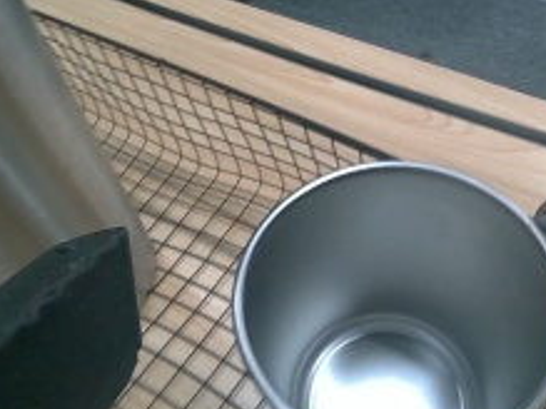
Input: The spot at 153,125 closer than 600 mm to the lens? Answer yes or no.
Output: Yes.
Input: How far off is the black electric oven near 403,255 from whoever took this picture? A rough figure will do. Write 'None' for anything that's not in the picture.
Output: None
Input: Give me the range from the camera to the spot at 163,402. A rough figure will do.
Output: 234 mm.
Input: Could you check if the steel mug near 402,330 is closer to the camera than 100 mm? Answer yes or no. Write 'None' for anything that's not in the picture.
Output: No.
